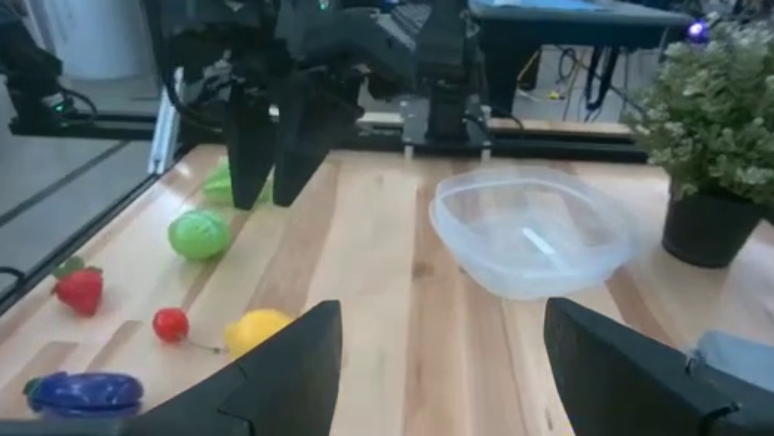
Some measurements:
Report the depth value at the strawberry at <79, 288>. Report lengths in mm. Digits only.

370

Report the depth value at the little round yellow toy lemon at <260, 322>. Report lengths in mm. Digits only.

319

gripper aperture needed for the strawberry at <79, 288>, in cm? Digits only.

4.2

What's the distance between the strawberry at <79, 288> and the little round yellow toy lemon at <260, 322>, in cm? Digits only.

16.4

